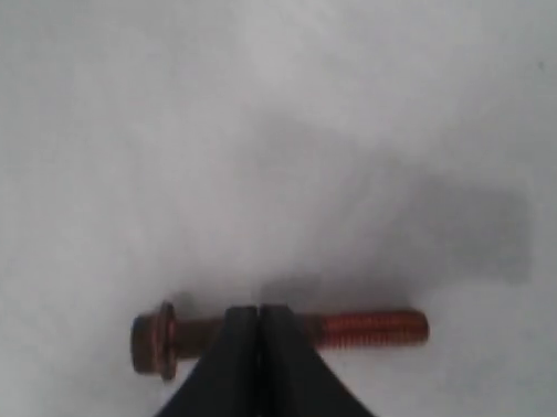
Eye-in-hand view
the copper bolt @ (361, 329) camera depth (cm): 14.7
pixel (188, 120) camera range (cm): 15.0
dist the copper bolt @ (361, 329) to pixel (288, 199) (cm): 4.0
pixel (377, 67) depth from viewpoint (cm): 15.2
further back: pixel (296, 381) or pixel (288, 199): pixel (288, 199)
